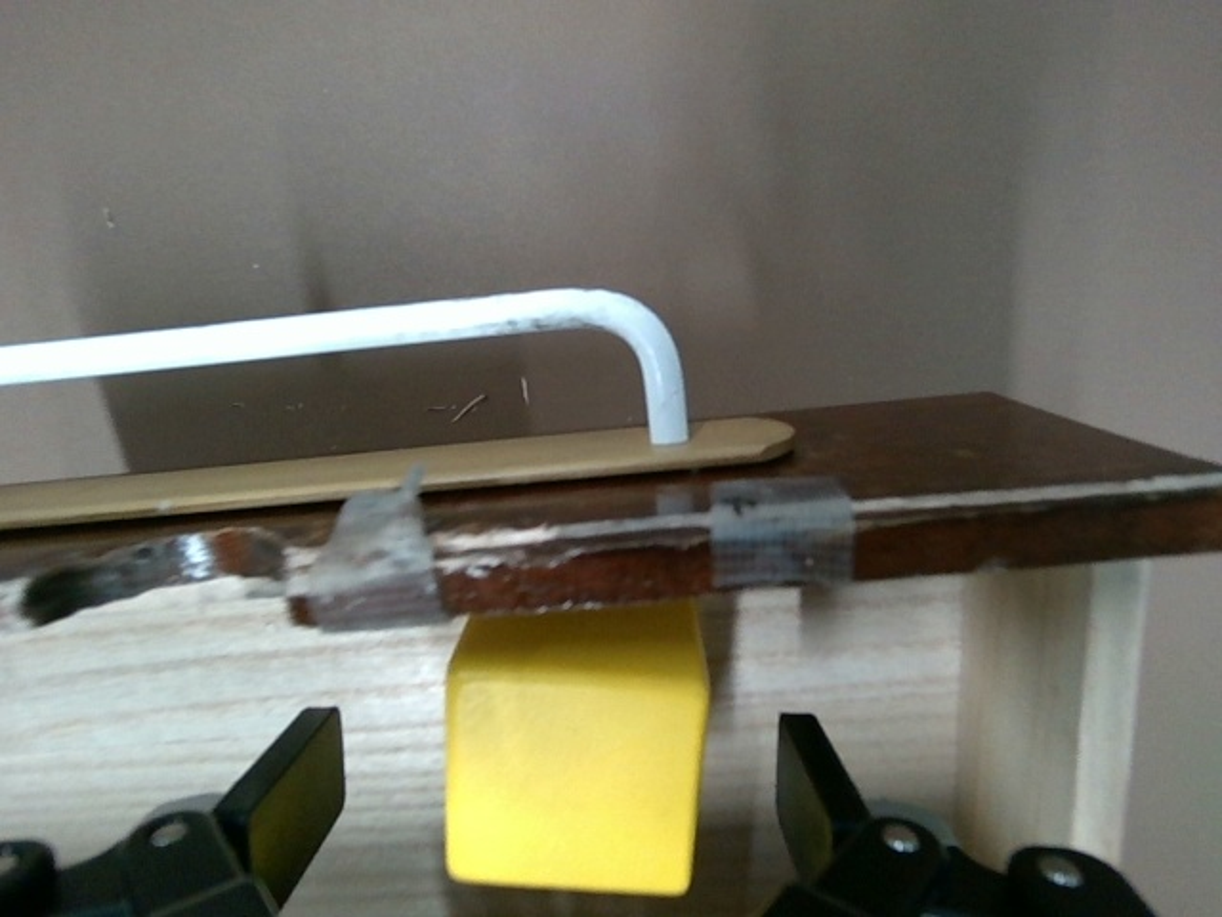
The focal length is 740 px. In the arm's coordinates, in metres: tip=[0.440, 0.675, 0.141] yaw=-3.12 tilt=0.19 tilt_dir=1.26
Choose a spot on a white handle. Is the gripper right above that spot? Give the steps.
White handle: at (548, 310)
Spot straight below the gripper: (566, 730)
Offset right in the picture ≈ 0.001 m
Offset up in the picture ≈ 0.092 m
Picture right, in the arm's axes = (cos(yaw), sin(yaw)) = (cos(-3.12), sin(-3.12)) = (-1.000, -0.022)
Picture up, in the arm's axes = (-sin(yaw), cos(yaw)) = (0.022, -1.000)
Move = offset right × picture right + offset up × picture up = 0.001 × (-1.000, -0.022) + 0.092 × (0.022, -1.000) = (0.001, -0.092) m
Goal = tip + move = (0.440, 0.675) + (0.001, -0.092) = (0.441, 0.583) m
Distance to move = √(0.001² + (-0.092)²) = 0.092 m
Lined up (within 0.02 m)? 0.092 ≥ 0.02, so no
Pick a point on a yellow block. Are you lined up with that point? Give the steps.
Yellow block: at (575, 707)
Spot straight below the gripper: (566, 730)
Offset right in the picture ≈ 0.004 m
Offset up in the picture ≈ 0.018 m
Picture right, in the arm's axes = (cos(yaw), sin(yaw)) = (cos(-3.12), sin(-3.12)) = (-1.000, -0.022)
Picture up, in the arm's axes = (-sin(yaw), cos(yaw)) = (0.022, -1.000)
Move = offset right × picture right + offset up × picture up = 0.004 × (-1.000, -0.022) + 0.018 × (0.022, -1.000) = (-0.004, -0.018) m
Goal = tip + move = (0.440, 0.675) + (-0.004, -0.018) = (0.436, 0.657) m
Distance to move = √((-0.004)² + (-0.018)²) = 0.018 m
Lined up (within 0.02 m)? 0.018 < 0.02, so yes
